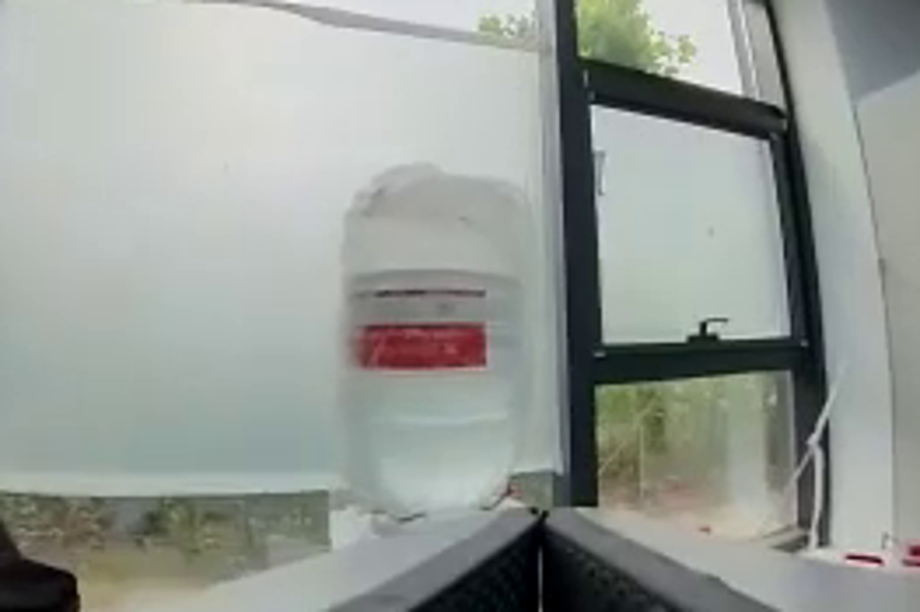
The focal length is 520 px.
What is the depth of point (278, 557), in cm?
101.9
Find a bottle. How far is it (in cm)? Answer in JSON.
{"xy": [428, 340], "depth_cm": 60.5}
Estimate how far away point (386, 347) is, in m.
0.604
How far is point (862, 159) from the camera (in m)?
1.475
